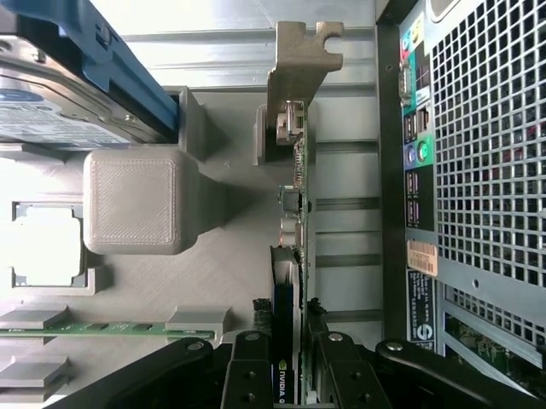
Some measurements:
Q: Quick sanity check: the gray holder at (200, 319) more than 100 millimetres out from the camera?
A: Yes.
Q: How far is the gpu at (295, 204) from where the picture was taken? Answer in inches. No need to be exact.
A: 6 inches.
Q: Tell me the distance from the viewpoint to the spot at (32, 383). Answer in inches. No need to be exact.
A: 8 inches.
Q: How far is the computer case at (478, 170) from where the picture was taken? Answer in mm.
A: 144 millimetres.
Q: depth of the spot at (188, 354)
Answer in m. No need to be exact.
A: 0.09 metres.
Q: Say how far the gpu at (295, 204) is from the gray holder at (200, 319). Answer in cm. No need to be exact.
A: 11 centimetres.
